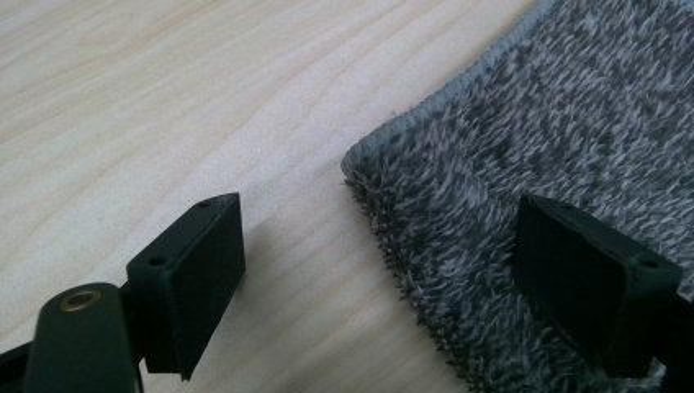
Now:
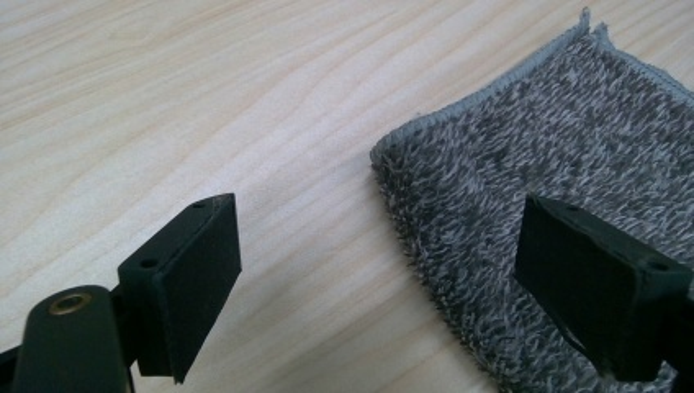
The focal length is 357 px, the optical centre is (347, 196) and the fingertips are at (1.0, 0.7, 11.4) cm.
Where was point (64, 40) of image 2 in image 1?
[27, 49]
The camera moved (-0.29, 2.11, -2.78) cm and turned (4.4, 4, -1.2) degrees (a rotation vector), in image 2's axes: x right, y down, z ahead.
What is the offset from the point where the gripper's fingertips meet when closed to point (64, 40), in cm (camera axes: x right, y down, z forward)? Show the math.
Match in image 1: (27, 49)
Lens distortion: small
With the camera's turn undone = (27, 49) rotated by (-4.4, -4, 1.2) degrees = (-7, 64)
Disparity in x = -7 - 64 = -71 px
Pixels from centre = -7 - 347 = -354 px
Depth = (focal length * move right - pixels from centre * move ahead) / disparity = (357 * (-0.29) - (-354) * (-2.78)) / (-71) = (-103.53 - 984.12) / (-71) = -1087.65 / (-71) = 15.3 cm
Right of the camera = (x - centre x) * depth / focal length = (64 - 347) * 15.3 / 357 = -12.1 cm
Down from the camera = (y - centre y) * depth / focal length = (40 - 196) * 15.3 / 357 = -6.7 cm
From the fingertips = (right, down, depth) - fingertips = (-12.1, -6.7, 15.3) - (1.0, 0.7, 11.4) = (-13.1, -7.4, 3.9) cm
Between the fingers? no
